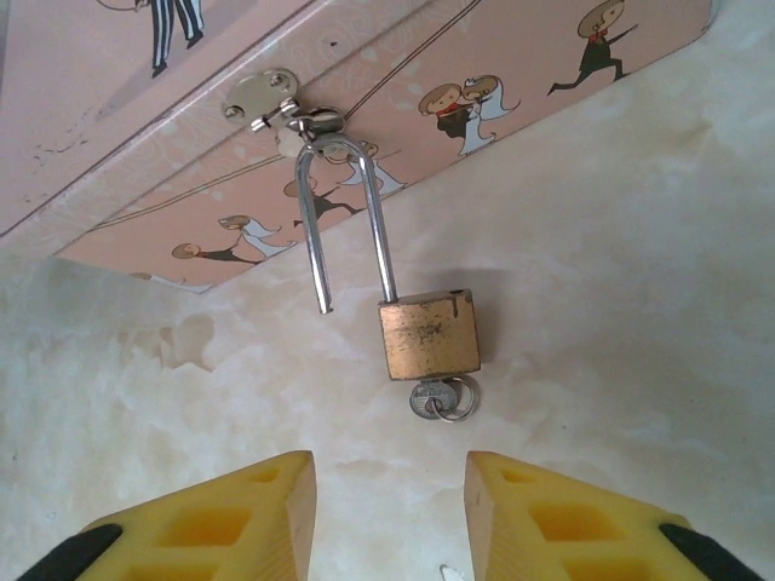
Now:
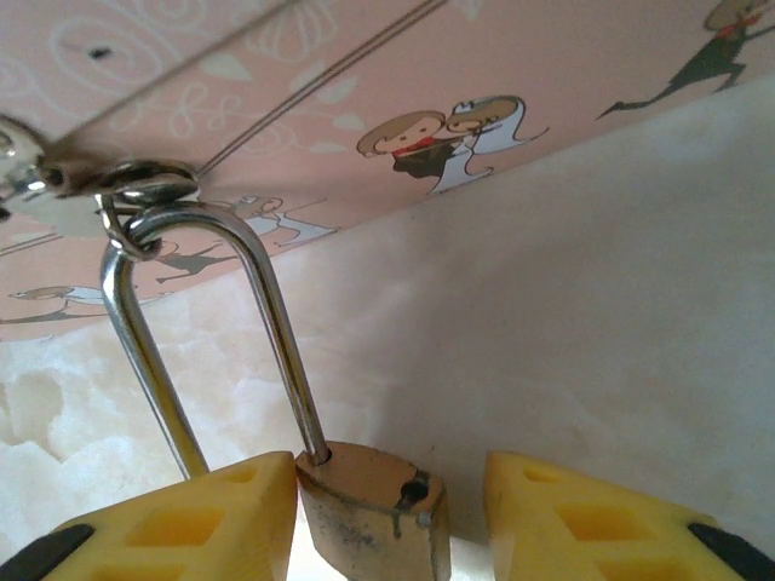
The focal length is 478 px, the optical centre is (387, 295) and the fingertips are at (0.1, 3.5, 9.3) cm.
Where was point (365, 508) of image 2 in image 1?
[436, 301]
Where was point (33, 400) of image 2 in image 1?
[192, 334]
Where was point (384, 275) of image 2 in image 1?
[433, 211]
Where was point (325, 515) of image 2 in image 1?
[406, 328]
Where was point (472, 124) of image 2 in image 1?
[476, 94]
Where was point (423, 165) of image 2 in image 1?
[453, 125]
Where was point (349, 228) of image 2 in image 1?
[411, 185]
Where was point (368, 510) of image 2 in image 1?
[438, 301]
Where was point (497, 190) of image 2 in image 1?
[498, 154]
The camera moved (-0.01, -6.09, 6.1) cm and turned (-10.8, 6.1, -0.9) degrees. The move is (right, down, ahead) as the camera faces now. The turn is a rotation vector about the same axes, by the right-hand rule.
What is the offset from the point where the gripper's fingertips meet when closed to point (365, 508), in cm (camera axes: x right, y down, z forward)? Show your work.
Same point in image 1: (436, 301)
Lens distortion: small
Corrected for the turn = (436, 301) rotated by (10.8, -6.1, 0.9) degrees = (386, 211)
Disparity in y = 211 − 508 = -297 px
Pixels from centre = 211 − 295 = -84 px
Depth = (focal length × move down − pixels from centre × move ahead) ÷ disparity = (478 × (-6.09) − (-84) × 6.1) ÷ (-297) = (-2911.02 − (-512.4)) ÷ (-297) = -2398.62 ÷ (-297) = 8.1 cm
Right of the camera = (x − centre x) × depth ÷ focal length = (365 − 387) × 8.1 ÷ 478 = -0.4 cm
Down from the camera = (y − centre y) × depth ÷ focal length = (508 − 295) × 8.1 ÷ 478 = 3.6 cm
Offset = (right, down, depth) − fingertips = (-0.4, 3.6, 8.1) − (0.1, 3.5, 9.3) = (-0.5, 0.1, -1.2) cm
Between the fingers? yes
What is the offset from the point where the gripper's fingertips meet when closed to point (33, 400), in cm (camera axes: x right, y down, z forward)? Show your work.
Same point in image 1: (192, 334)
Lens distortion: small
Corrected for the turn = (192, 334) rotated by (10.8, -6.1, 0.9) degrees = (129, 240)
Disparity in y = 240 − 400 = -160 px
Pixels from centre = 240 − 295 = -55 px
Depth = (focal length × move down − pixels from centre × move ahead) ÷ disparity = (478 × (-6.09) − (-55) × 6.1) ÷ (-160) = (-2911.02 − (-335.5)) ÷ (-160) = -2575.52 ÷ (-160) = 16.1 cm
Right of the camera ≈ -12.1 cm
Down from the camera ≈ 3.6 cm
Offset = (right, down, depth) − fingertips = (-12.1, 3.6, 16.1) − (0.1, 3.5, 9.3) = (-12.2, 0.1, 6.8) cm
Between the fingers? no
